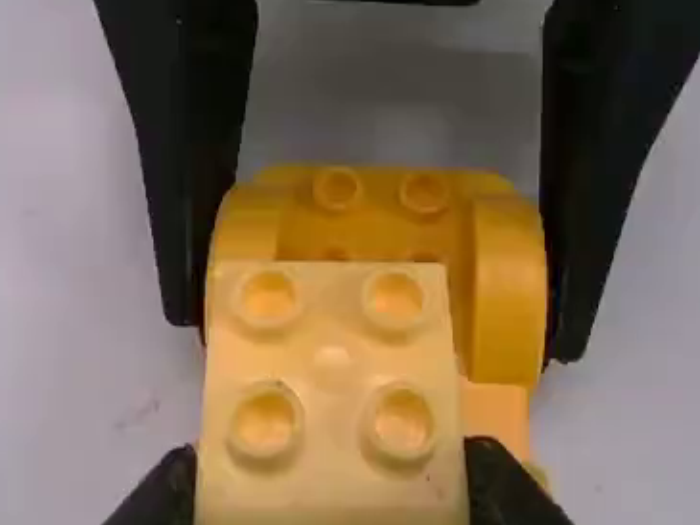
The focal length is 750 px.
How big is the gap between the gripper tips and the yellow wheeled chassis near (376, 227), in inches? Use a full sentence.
Distance from the claw tips to the yellow wheeled chassis near (376, 227) is estimated at 1.8 inches.
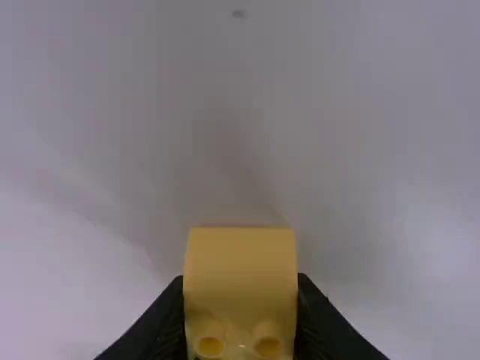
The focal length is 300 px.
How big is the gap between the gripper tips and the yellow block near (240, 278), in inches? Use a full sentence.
Distance from the claw tips to the yellow block near (240, 278) is estimated at 0.7 inches.
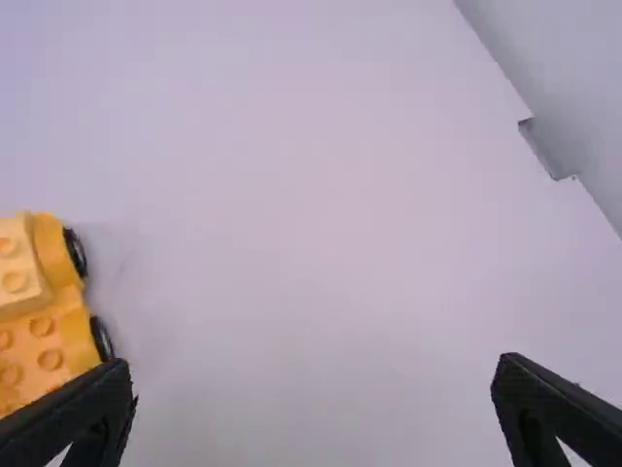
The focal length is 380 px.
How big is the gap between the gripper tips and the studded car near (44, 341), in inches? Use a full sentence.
Distance from the claw tips to the studded car near (44, 341) is estimated at 5.5 inches.
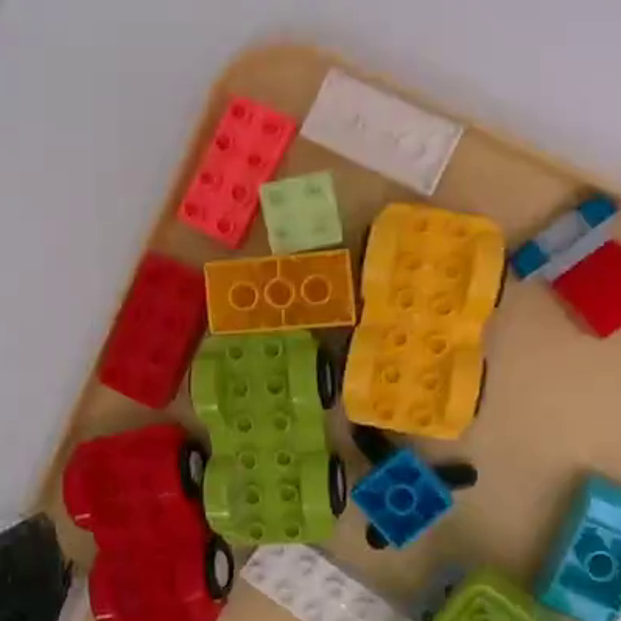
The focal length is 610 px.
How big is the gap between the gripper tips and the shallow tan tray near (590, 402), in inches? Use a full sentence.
Distance from the claw tips to the shallow tan tray near (590, 402) is estimated at 8.1 inches.
